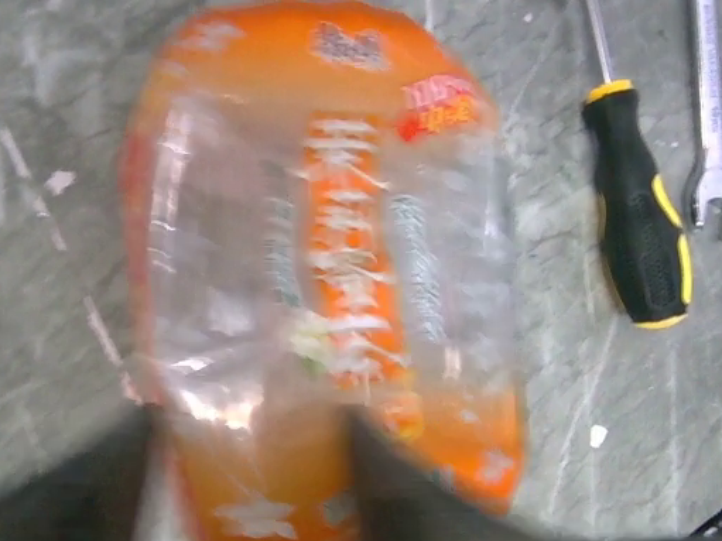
(1) Could the gripper sweep through the whole right half of the photo and hit the steel wrench at pixel (714, 184)?
Solution: Yes
(2) If the steel wrench at pixel (714, 184) had to be moved to sit on the centre marker, should it go left or right?
Solution: Left
